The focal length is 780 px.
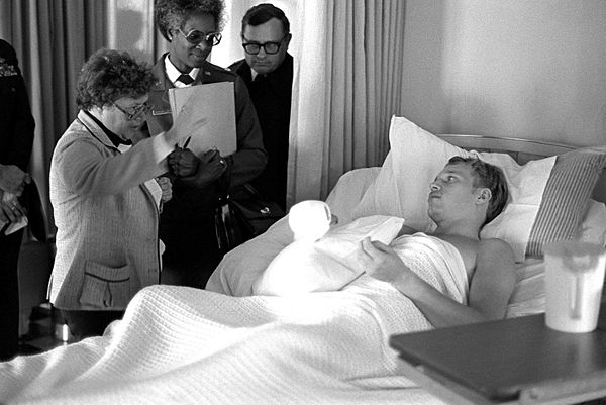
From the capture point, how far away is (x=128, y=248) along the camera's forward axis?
2264mm

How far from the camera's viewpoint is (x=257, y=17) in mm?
2949

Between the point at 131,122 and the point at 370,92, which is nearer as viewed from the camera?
the point at 131,122

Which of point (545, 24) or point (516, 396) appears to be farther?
point (545, 24)

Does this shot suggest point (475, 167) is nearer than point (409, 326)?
No

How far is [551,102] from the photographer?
2887mm

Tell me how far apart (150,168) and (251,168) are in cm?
73

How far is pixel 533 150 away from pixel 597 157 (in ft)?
1.18

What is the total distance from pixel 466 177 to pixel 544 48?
76 centimetres

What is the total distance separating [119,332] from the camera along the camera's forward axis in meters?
1.86

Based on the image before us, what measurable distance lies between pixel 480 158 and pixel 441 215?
0.46 metres

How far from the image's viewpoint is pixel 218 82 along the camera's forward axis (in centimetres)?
280

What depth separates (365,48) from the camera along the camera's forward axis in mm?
3285

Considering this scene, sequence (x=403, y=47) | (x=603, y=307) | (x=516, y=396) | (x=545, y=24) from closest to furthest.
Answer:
(x=516, y=396) → (x=603, y=307) → (x=545, y=24) → (x=403, y=47)

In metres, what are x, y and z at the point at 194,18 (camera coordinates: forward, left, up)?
(2.66, 0.37, 0.63)

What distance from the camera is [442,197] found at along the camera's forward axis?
2.42 metres

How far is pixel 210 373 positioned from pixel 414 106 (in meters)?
2.07

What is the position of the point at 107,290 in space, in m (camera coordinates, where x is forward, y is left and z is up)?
(2.22, 0.56, -0.25)

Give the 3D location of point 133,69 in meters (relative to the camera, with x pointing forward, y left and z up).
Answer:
(2.27, 0.49, 0.39)

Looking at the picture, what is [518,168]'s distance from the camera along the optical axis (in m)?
2.76

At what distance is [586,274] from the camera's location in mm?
1165

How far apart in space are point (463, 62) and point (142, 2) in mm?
1637

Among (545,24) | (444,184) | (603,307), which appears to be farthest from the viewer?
(545,24)
